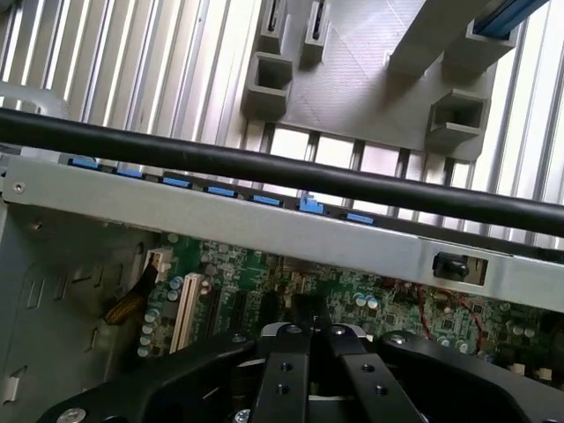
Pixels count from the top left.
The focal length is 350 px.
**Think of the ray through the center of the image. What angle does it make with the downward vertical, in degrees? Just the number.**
2

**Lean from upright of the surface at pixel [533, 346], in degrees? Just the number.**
82

